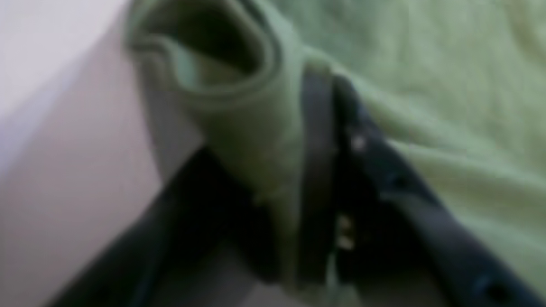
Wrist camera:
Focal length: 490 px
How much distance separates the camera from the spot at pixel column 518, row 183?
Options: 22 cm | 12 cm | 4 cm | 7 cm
22 cm
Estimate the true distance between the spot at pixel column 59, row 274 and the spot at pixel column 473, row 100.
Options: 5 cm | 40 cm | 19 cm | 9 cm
19 cm
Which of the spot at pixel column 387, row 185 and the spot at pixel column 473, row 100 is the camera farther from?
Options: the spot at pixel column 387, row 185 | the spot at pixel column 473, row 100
the spot at pixel column 473, row 100
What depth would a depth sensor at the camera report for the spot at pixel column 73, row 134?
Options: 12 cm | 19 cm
19 cm
